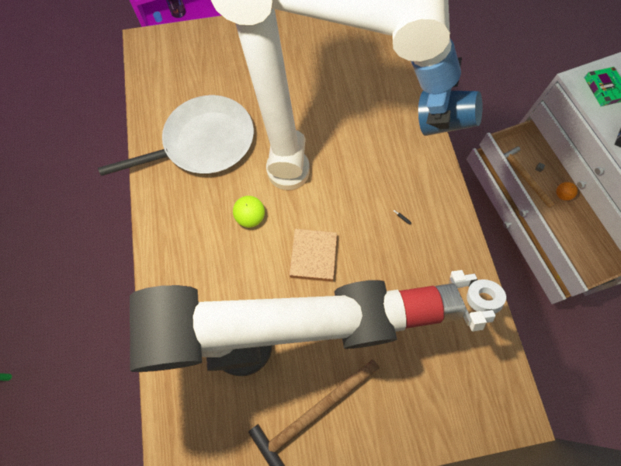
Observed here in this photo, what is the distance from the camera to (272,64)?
737 mm

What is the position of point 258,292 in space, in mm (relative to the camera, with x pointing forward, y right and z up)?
(1034, -124, -142)

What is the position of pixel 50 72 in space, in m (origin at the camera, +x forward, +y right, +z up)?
(2.269, -1.371, 0.844)

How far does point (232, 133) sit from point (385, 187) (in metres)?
0.44

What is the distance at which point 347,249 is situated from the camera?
3.514 feet

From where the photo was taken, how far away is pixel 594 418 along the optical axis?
1687mm

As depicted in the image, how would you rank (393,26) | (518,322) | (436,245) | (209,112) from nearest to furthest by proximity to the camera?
(393,26) → (436,245) → (209,112) → (518,322)

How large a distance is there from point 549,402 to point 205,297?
4.817ft

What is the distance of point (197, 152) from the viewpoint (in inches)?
45.77

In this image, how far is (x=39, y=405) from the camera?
170.4 cm

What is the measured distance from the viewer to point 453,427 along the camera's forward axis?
3.053 ft

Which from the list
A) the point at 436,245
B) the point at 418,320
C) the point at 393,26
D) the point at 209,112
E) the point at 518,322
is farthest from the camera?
the point at 518,322

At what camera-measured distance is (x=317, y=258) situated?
40.80 inches

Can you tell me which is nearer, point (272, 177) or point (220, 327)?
point (220, 327)

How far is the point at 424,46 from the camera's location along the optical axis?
67.0 cm

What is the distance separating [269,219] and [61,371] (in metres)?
1.26

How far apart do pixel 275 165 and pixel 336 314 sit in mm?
420

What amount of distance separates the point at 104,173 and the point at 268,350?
0.60 m

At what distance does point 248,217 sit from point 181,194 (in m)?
0.22

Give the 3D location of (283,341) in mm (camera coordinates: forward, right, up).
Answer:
(733, -46, -184)

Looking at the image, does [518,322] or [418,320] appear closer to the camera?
[418,320]

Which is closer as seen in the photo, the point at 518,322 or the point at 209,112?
the point at 209,112

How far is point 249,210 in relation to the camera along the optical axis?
1.03 m
